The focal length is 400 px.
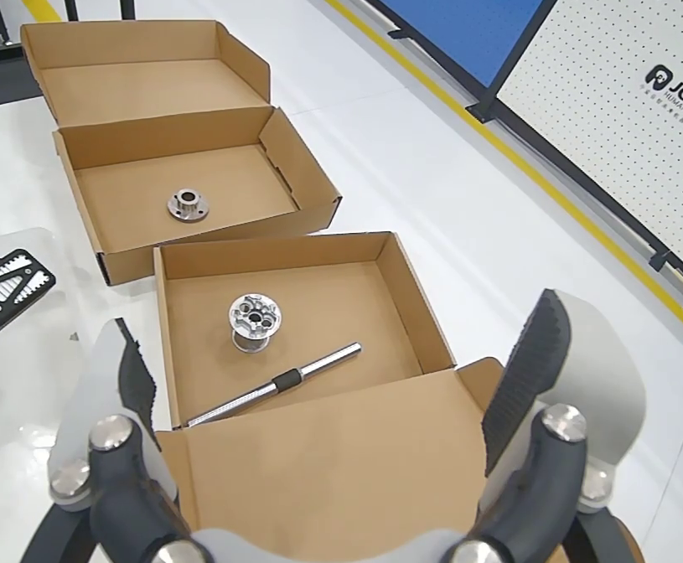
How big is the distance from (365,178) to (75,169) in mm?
874

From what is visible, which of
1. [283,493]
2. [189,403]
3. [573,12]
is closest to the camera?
[283,493]

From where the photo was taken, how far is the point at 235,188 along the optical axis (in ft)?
1.936

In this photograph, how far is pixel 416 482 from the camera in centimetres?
38.5

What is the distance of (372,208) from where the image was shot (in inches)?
47.85

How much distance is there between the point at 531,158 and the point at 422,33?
2.724 ft

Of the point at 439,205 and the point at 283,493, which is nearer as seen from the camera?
the point at 283,493

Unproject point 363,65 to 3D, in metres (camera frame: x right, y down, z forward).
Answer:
(0.083, -0.910, 1.684)

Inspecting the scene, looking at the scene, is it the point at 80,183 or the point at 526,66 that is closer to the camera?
the point at 80,183

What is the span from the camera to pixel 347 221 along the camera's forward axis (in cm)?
114.0

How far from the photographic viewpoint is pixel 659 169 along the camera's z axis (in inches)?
60.43

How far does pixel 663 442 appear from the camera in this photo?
1.182 metres

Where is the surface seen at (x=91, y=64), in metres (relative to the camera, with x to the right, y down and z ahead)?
(-0.405, -0.349, 0.636)

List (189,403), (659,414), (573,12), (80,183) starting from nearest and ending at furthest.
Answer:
(189,403) → (80,183) → (659,414) → (573,12)

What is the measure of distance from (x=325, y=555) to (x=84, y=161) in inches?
21.53

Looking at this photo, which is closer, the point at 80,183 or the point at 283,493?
the point at 283,493

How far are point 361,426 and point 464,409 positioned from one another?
12.0 cm

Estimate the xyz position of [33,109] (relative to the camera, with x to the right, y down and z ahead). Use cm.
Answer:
(-44.4, -24.6, 56.8)

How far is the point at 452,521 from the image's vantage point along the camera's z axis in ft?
1.219

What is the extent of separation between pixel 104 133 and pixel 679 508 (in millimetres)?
1612

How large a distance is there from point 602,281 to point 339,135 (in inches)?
41.71

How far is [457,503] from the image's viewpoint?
384mm

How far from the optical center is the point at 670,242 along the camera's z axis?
1.612m
